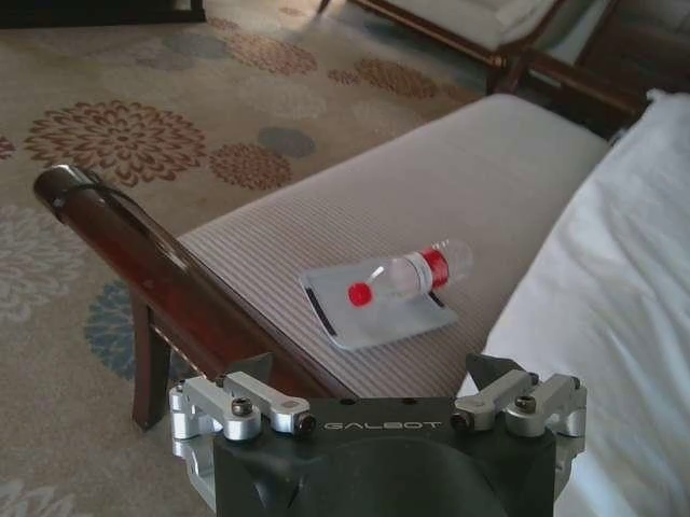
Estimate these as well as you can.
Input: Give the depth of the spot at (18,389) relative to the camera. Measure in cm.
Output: Roughly 84.9 centimetres from the viewpoint.
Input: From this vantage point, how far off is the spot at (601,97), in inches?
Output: The camera is 56.2 inches from the spot at (601,97).
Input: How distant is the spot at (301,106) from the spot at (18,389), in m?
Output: I'd say 1.616 metres.
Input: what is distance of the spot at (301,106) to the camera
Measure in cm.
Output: The camera is 203.1 centimetres from the spot at (301,106).
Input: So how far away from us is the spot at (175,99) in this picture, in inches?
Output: Roughly 70.1 inches from the viewpoint.
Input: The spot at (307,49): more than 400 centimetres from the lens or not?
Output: no
